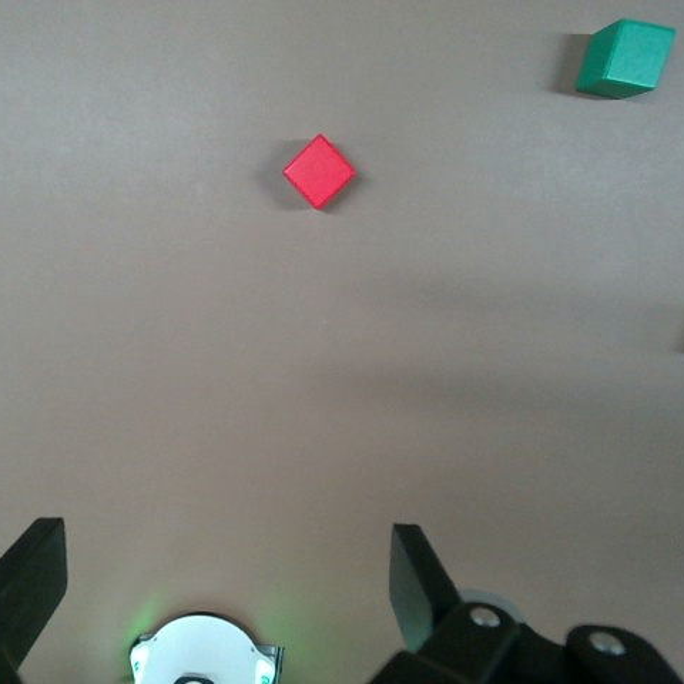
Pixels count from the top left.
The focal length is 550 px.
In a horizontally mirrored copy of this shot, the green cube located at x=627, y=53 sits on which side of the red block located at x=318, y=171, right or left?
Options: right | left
left
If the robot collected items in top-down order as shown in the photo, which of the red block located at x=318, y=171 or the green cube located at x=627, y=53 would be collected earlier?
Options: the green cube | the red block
the green cube
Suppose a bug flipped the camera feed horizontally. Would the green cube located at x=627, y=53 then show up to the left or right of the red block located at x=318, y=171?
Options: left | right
left
